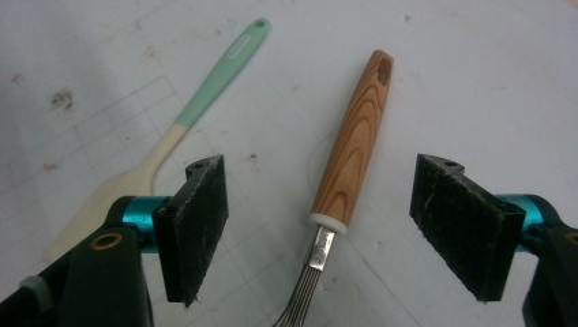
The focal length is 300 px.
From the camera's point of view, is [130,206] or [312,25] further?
[312,25]

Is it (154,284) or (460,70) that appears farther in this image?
(460,70)

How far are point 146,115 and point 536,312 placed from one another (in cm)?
21.8

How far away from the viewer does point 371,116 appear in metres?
0.167

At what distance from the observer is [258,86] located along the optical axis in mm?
206

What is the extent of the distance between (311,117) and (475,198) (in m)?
0.127

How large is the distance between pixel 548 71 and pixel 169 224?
238mm

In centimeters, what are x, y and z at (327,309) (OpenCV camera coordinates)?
(1.9, 7.2, 14.5)

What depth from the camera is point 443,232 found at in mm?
87

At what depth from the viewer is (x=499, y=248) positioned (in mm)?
68

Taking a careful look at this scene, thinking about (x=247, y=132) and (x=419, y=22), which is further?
(x=419, y=22)

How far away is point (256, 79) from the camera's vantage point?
20.8 cm

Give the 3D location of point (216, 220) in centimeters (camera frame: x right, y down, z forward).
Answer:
(-2.4, 1.9, 9.6)

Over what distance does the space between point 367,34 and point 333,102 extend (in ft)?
0.211

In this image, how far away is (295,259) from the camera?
15.6cm

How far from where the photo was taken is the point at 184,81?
21.4cm

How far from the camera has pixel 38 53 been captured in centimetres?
24.2
